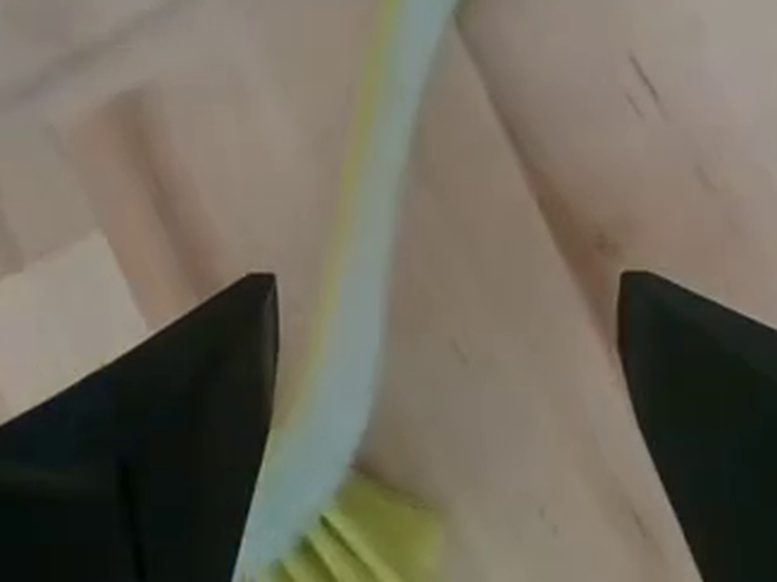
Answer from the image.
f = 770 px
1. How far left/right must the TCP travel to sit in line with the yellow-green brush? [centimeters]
left 2cm
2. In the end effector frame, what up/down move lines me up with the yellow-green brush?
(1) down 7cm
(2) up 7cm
(1)
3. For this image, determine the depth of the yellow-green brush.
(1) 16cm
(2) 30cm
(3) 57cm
(1)
